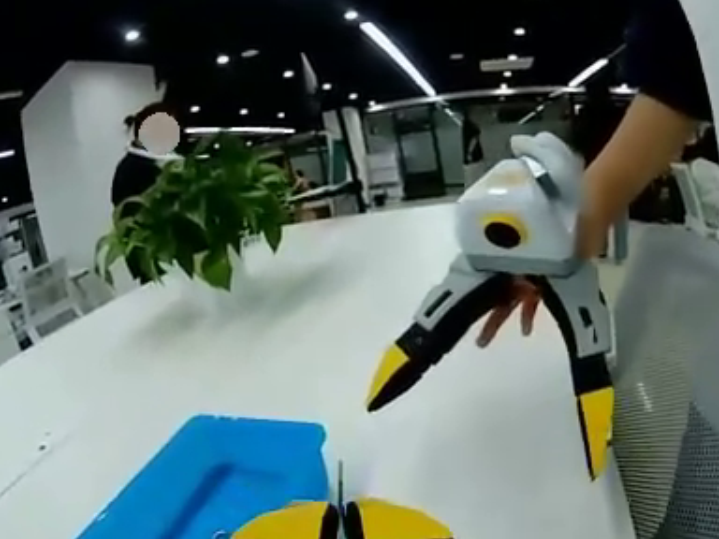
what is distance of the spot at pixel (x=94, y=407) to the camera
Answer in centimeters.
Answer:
42.3 cm
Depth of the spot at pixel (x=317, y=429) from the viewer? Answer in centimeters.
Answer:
25.5 cm
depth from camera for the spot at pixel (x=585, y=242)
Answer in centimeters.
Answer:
25.0 cm
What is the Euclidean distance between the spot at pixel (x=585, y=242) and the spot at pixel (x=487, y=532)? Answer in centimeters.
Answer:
20.6 cm
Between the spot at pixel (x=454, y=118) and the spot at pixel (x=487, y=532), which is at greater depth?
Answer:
the spot at pixel (x=454, y=118)
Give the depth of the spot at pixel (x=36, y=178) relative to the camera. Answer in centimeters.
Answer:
273.8 cm
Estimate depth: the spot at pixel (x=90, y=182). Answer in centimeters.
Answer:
262.4 cm
